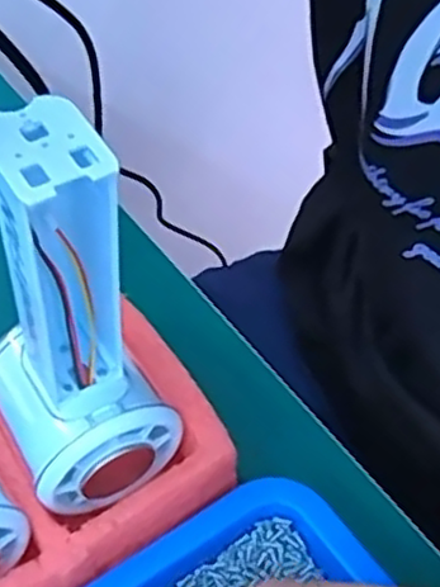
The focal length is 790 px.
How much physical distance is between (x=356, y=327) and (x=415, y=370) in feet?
0.130

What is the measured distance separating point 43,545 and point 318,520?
0.320ft

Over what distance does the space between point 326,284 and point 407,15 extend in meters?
0.189

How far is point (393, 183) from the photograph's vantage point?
319mm

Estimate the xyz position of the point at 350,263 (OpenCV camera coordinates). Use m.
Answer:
(0.068, -0.014, 0.432)

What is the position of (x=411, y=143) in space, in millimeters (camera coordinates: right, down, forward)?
(69, -52, 307)

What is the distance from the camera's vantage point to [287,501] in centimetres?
28.3

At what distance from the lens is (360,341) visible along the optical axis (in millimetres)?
416

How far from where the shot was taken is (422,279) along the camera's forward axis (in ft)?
1.262

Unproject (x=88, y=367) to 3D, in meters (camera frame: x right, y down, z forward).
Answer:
(-0.044, 0.025, 0.261)

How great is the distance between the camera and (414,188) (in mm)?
318

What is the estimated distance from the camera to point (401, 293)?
395mm

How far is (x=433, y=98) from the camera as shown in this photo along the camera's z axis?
29.4 centimetres

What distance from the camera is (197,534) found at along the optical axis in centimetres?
27.4

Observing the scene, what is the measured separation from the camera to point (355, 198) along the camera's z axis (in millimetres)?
444
